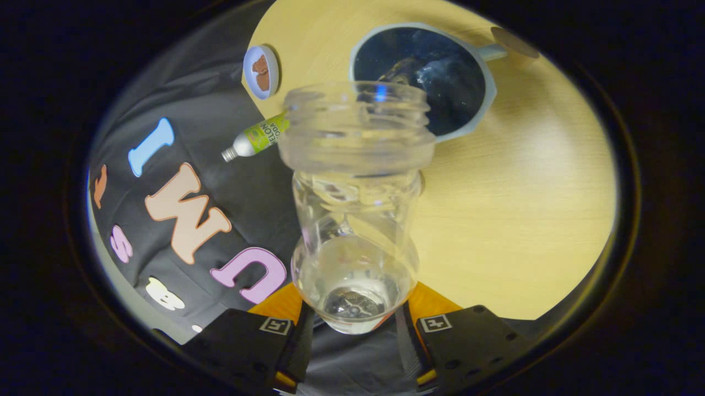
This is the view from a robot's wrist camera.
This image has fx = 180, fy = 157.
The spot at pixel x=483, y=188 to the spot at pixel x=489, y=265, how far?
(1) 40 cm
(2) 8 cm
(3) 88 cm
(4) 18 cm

(4)

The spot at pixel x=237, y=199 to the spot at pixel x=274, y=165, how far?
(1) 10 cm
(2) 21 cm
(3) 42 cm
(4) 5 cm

(2)

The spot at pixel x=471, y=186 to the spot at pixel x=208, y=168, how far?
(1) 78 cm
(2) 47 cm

(1)

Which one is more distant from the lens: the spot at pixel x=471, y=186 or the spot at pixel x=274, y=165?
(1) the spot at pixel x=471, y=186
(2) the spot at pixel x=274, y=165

(2)

